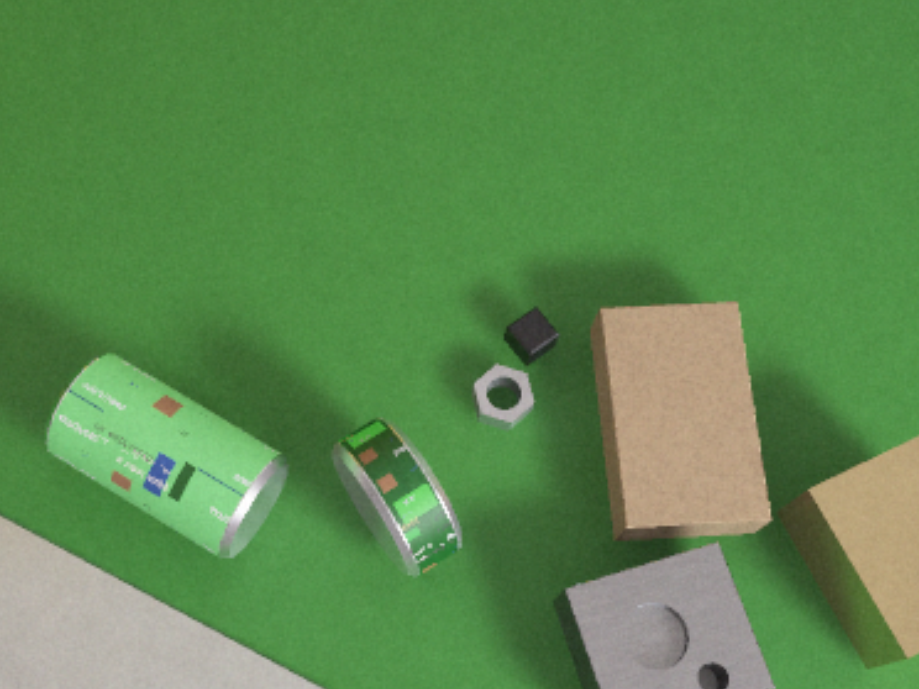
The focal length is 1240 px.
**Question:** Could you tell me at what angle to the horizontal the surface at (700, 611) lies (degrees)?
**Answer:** 0

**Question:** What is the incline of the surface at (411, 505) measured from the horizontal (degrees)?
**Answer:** 22

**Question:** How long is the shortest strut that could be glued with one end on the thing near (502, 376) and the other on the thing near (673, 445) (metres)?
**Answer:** 0.041

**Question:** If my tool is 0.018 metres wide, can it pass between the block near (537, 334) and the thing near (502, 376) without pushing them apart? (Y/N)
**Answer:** N

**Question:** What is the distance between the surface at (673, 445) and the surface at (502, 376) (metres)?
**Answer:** 0.105

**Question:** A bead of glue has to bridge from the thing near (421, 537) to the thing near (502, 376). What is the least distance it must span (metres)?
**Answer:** 0.055

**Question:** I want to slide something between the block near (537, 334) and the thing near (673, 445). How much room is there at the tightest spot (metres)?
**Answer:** 0.022

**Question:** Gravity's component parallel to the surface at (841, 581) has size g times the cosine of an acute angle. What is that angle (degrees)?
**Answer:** 0

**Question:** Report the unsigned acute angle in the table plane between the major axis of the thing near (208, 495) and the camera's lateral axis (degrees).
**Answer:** 30

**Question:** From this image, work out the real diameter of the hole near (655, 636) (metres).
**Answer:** 0.035

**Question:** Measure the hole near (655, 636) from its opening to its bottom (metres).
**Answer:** 0.008

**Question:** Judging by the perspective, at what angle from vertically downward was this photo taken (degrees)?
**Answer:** 21

